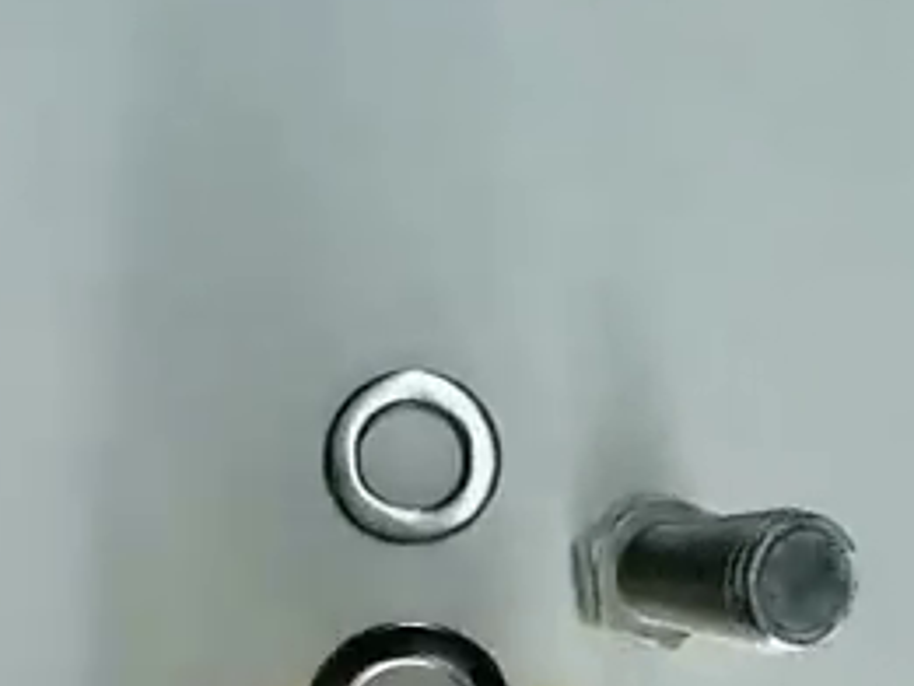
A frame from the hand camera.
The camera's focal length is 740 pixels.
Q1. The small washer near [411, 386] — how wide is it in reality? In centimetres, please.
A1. 3.6 centimeters.

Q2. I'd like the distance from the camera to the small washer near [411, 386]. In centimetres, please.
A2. 15.9 centimeters.

